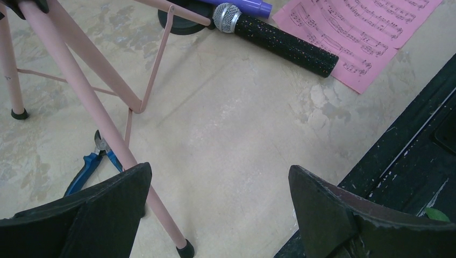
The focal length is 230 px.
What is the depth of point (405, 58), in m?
0.414
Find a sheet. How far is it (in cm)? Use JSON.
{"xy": [361, 29], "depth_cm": 44.0}
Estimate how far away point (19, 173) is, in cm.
36.1
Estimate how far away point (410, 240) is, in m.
0.049
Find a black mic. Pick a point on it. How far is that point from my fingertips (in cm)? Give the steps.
Where the fingertips would meet: at (219, 168), depth ≈ 14.8 cm
Black mic: at (290, 48), depth ≈ 39.2 cm
Ahead = object depth - fingertip depth = 39.2 - 14.8 = 24.4 cm
Right of the fingertips ≈ 10.8 cm
Down from the fingertips ≈ -16.3 cm
Total distance = √(ahead² + right² + down²) = √(24.4² + 10.8² + (-16.3)²) = 31.3 cm
